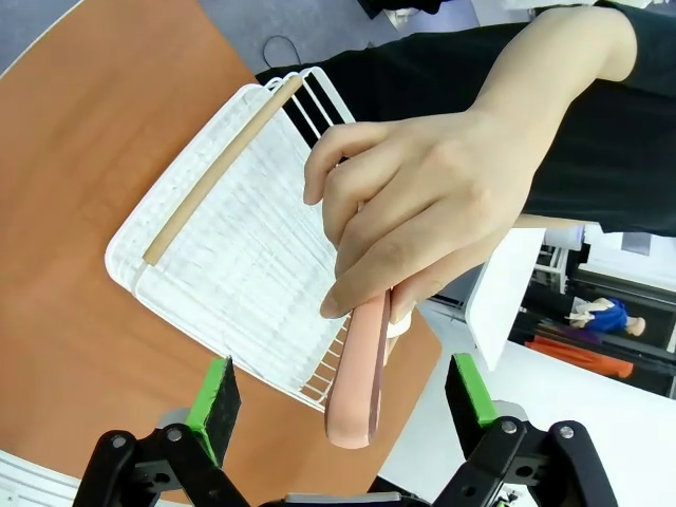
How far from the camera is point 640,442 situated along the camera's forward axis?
1.131 meters

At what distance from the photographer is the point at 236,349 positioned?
0.539 m

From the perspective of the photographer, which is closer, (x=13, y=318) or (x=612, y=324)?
(x=13, y=318)

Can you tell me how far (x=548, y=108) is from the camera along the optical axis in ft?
0.712

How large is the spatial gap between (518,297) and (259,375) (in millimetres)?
1319

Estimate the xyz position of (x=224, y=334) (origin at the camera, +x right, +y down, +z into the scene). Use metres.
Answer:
(-0.159, 0.106, 0.521)

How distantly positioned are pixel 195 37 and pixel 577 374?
184.3cm

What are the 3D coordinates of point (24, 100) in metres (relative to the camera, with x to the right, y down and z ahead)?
(-0.318, -0.162, 0.271)

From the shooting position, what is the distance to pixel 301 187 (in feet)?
1.895

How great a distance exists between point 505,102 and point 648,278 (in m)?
5.476

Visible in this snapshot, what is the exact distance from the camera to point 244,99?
462 millimetres

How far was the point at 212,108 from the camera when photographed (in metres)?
0.443

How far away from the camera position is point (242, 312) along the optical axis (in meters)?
0.537

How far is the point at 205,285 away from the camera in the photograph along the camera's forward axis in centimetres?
48.6

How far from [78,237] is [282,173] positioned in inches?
11.70

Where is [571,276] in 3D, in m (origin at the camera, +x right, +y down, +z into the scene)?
(2.840, 0.201, 4.027)

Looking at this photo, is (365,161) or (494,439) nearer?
(494,439)

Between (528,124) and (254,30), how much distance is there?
140.5 centimetres

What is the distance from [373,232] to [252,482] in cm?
62.5

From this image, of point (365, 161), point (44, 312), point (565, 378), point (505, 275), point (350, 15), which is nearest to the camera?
point (365, 161)

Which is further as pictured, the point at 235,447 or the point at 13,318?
the point at 235,447

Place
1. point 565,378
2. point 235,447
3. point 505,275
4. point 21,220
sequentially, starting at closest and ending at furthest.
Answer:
point 21,220
point 235,447
point 505,275
point 565,378

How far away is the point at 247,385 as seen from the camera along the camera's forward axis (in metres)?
0.572
